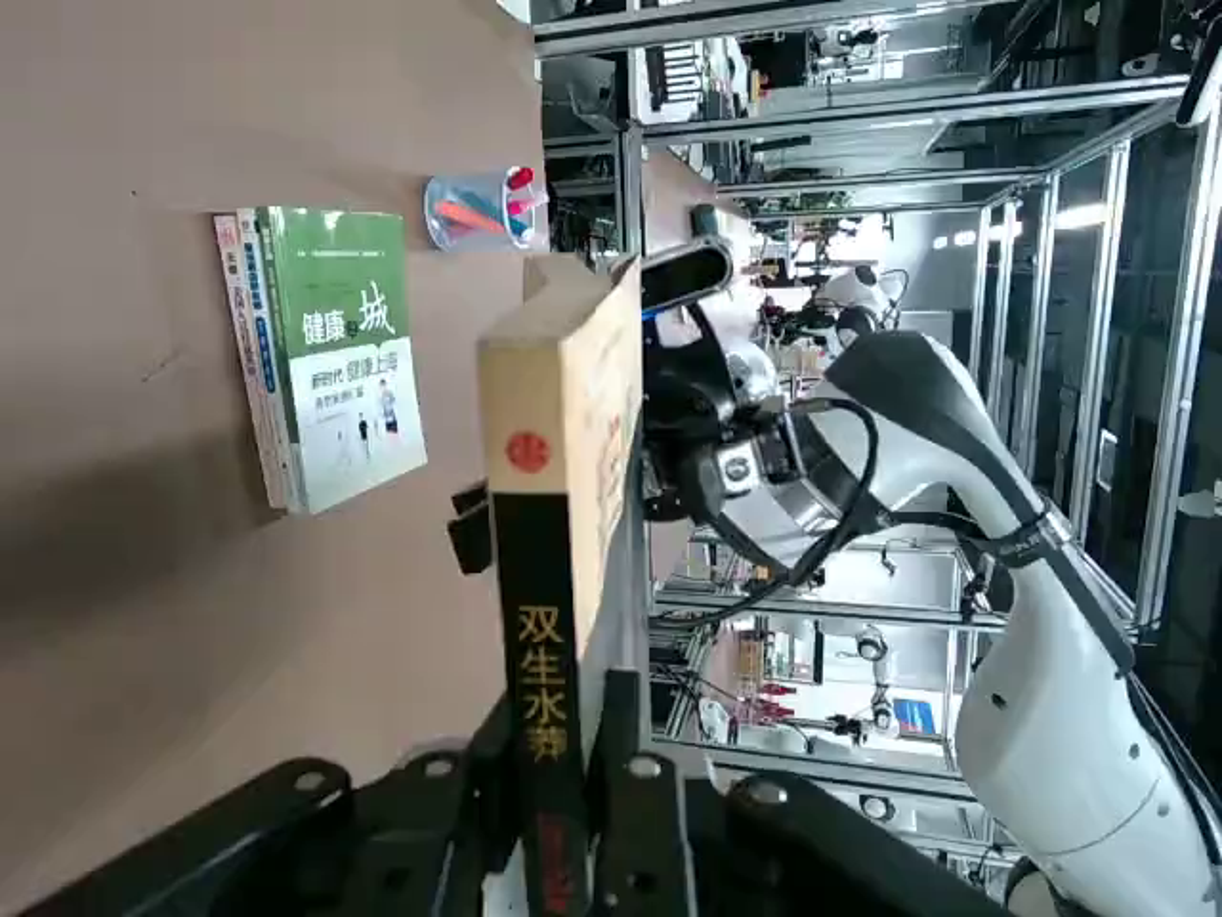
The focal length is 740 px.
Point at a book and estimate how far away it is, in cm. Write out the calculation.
Location: (333, 266)
Opposite edges: (327, 210), (358, 493)
Size in the image = sqrt((358 - 327)^2 + (493 - 210)^2) = 285 px
True size ≈ 23.6 cm
Depth = focal length * true size / size in the image = 740 * 23.6 / 285 = 61.3 cm
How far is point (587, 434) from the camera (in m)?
0.106
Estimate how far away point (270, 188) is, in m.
0.594
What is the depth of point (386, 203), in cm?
75.1
